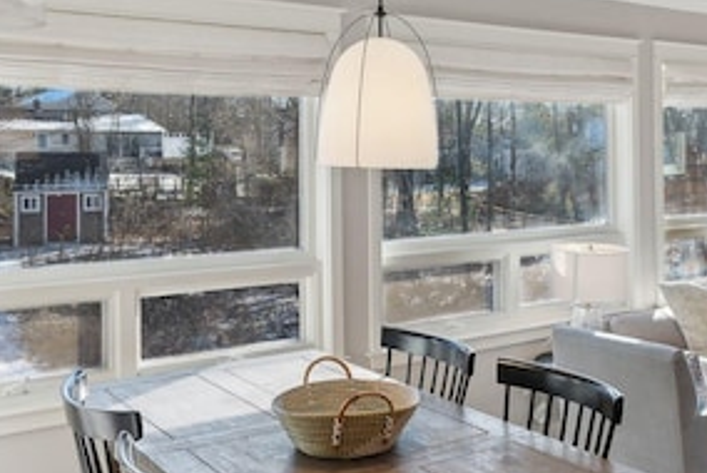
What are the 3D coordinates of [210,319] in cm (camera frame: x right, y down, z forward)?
(-59, 34, 408)

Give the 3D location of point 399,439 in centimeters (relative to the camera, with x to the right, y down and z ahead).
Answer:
(12, 50, 237)

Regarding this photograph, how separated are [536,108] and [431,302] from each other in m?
1.23

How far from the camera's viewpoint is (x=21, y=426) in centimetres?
368

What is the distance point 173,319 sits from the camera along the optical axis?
4000mm

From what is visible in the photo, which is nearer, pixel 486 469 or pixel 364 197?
pixel 486 469

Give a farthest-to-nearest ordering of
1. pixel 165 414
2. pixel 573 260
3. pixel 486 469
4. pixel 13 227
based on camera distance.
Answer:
pixel 573 260, pixel 13 227, pixel 165 414, pixel 486 469

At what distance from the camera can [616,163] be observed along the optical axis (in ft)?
17.1

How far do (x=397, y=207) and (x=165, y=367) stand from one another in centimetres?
130

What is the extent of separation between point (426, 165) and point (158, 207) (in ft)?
6.03

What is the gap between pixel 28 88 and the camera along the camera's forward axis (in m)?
3.68

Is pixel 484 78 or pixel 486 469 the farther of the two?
pixel 484 78

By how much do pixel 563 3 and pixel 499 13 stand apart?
0.45m

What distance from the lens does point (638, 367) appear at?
344 centimetres

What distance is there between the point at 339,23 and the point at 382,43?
6.05 ft

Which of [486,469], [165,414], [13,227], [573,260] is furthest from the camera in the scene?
[573,260]

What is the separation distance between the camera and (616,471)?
2.07 meters

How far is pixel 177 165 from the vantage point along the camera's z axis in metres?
4.01

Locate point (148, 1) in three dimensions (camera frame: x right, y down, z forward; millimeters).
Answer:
(-803, -936, 3730)

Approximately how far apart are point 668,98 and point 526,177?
3.49 ft

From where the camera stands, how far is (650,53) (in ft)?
16.9

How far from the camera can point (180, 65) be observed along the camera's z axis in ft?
12.5

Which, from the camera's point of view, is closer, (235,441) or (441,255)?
(235,441)
